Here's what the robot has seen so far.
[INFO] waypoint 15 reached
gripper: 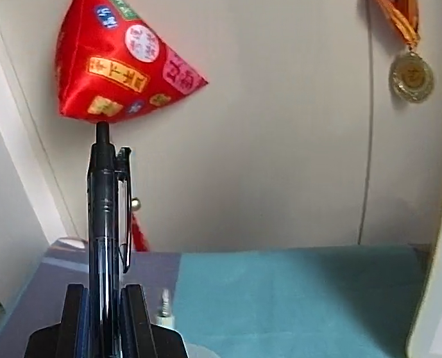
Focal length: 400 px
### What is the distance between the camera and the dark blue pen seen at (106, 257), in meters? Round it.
0.12 m

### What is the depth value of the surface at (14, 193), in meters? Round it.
0.60 m

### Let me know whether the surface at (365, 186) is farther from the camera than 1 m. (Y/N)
N

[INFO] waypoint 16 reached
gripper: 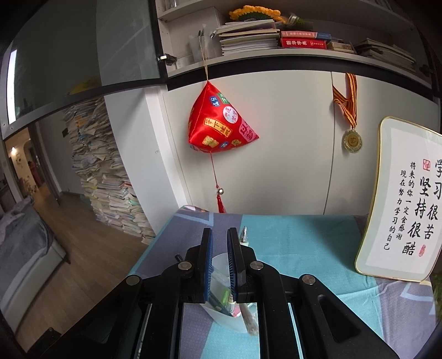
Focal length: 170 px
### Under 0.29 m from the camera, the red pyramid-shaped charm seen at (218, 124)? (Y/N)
N

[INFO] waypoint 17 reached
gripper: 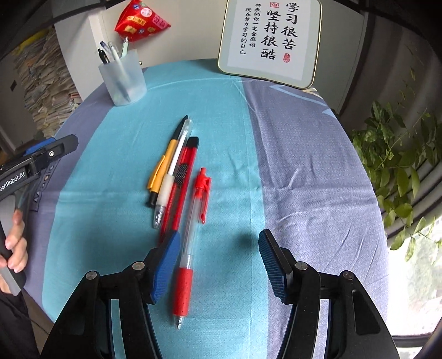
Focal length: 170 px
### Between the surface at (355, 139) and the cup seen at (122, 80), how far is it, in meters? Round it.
0.53 m

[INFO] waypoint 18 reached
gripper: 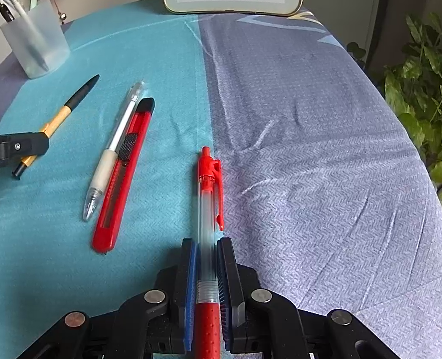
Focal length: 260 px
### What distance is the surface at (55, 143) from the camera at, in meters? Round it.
0.19 m

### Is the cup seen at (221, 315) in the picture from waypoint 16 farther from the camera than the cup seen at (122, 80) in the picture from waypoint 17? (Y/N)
N

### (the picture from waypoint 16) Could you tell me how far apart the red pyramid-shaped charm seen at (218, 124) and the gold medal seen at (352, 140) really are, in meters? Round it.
0.38 m

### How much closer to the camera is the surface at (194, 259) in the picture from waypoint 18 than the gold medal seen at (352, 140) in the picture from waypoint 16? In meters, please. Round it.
0.26 m

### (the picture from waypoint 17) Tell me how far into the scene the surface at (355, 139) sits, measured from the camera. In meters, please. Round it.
0.33 m

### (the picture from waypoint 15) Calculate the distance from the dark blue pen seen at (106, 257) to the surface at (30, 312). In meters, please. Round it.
0.30 m

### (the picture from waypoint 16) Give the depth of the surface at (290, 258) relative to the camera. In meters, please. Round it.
0.25 m

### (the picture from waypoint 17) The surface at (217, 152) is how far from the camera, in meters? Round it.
0.18 m

